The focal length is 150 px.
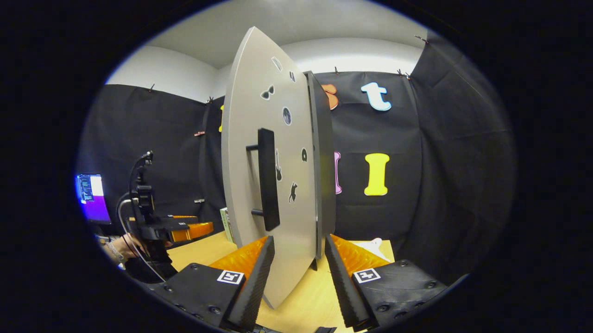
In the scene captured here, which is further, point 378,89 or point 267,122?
point 378,89

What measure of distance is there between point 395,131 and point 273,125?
0.931 m

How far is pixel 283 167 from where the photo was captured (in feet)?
0.927

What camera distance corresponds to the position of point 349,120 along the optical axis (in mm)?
912

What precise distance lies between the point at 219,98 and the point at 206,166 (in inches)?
28.29

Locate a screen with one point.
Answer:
(92, 197)

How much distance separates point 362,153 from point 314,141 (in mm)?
567

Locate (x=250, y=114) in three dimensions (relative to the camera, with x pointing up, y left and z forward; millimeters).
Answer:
(91, 67, 194)

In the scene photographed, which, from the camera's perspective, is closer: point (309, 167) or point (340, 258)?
point (340, 258)

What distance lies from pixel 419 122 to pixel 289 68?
97.5 cm

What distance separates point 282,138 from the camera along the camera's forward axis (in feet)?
0.933

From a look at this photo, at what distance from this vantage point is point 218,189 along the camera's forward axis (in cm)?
105.6

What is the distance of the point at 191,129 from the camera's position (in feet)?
3.339

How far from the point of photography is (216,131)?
1059 millimetres

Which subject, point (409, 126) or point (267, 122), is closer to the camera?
point (267, 122)

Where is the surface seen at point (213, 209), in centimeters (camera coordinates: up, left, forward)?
(-37.4, 70.3, 107.0)

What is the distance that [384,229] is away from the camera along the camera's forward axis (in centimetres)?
88.0

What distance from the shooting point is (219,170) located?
1049 millimetres
